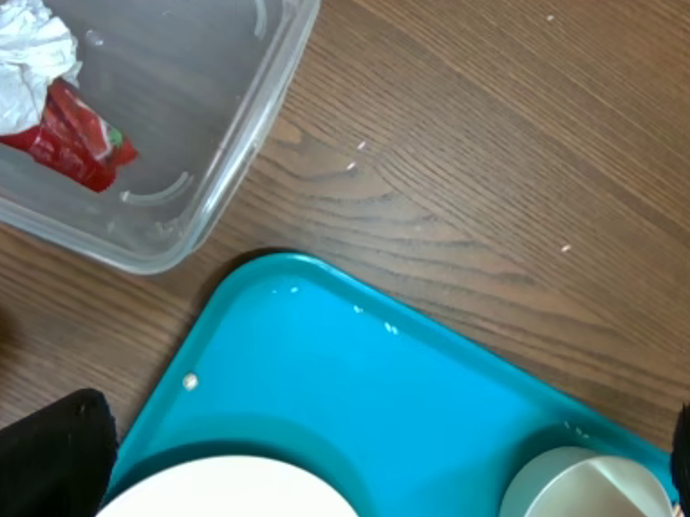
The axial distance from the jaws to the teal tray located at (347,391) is 214 millimeters.
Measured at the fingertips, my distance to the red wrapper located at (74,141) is 268 millimeters.
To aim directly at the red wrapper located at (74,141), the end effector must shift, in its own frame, down.
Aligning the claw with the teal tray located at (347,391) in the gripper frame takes 30 millimeters left and 191 millimeters down.
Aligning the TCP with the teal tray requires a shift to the left.
